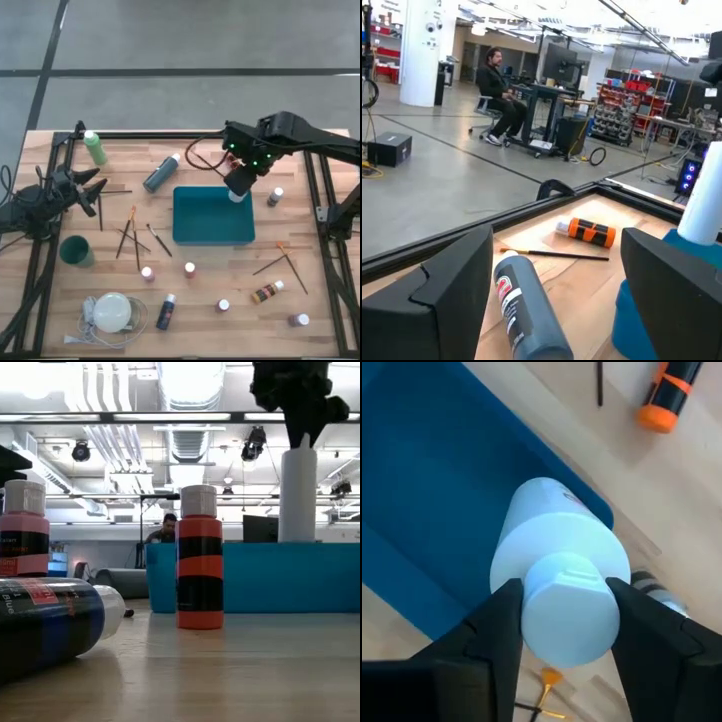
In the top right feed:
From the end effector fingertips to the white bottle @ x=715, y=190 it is 38 cm.
